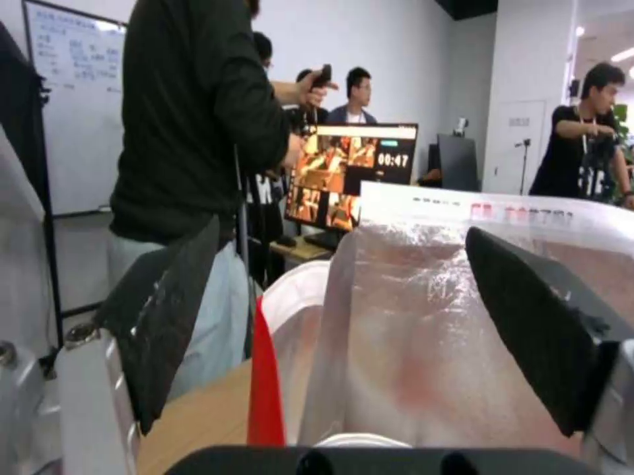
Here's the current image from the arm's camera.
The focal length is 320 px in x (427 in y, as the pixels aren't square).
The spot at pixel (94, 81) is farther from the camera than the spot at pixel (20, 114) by 0.79 m.
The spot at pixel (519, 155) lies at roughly 4.43 m from the camera.
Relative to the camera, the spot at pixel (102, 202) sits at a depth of 2.08 m.
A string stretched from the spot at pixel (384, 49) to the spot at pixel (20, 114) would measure 3.87 m.
